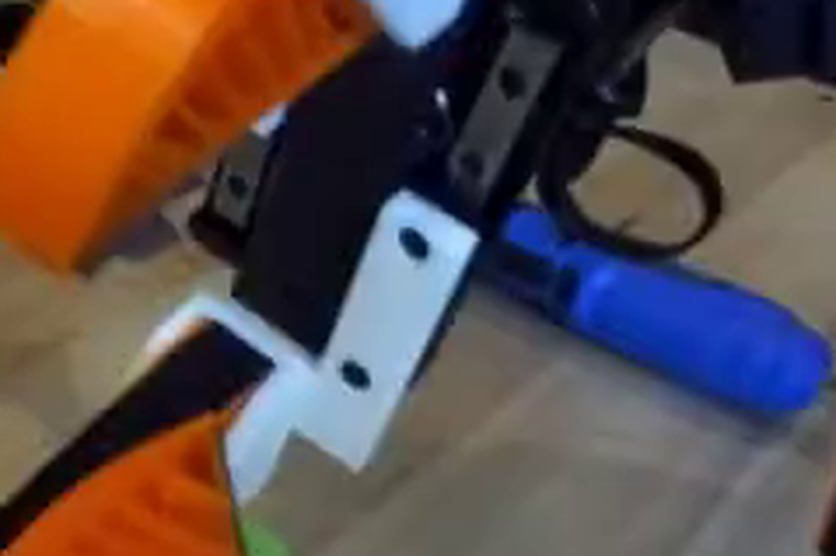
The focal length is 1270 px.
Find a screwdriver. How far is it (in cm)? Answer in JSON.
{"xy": [683, 323], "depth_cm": 52.1}
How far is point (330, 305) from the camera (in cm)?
27.9
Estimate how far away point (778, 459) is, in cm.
51.3
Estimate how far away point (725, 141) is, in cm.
77.9
